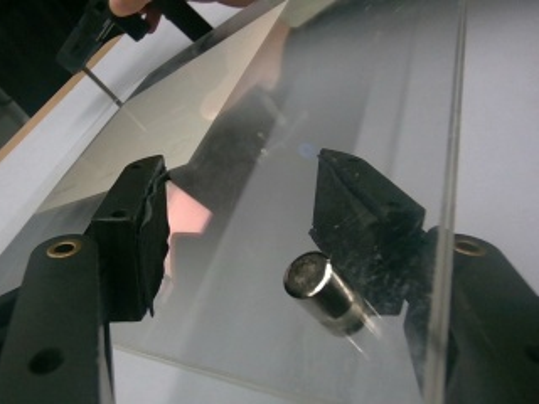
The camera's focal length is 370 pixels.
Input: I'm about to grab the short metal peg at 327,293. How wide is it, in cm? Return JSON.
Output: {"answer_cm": 1.1}
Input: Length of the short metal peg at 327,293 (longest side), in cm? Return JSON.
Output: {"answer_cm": 2.2}
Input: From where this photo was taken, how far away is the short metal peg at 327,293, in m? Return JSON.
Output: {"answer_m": 0.084}
